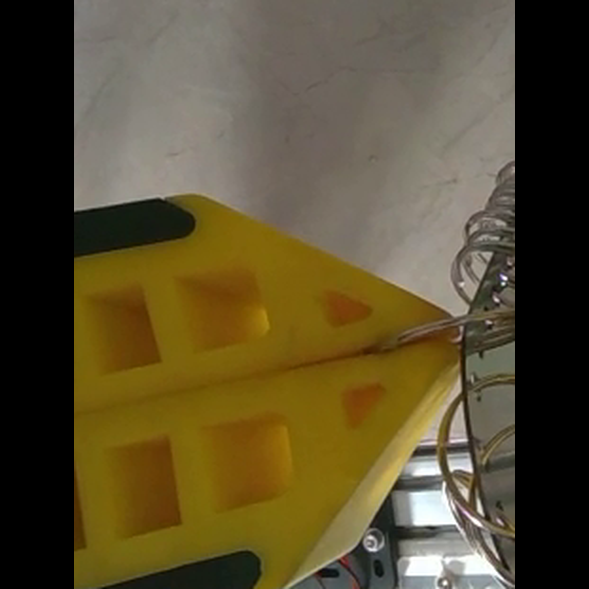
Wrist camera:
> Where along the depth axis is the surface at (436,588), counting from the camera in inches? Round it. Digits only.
17
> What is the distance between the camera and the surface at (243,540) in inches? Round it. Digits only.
3
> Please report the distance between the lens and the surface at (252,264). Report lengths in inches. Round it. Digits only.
4
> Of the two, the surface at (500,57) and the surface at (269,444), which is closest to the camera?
surface at (269,444)
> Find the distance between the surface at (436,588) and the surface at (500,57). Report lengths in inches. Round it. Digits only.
12
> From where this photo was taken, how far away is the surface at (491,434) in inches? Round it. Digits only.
4
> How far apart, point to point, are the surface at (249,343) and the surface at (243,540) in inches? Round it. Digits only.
1
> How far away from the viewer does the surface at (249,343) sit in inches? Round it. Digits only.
4
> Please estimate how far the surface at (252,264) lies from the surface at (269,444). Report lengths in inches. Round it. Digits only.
1
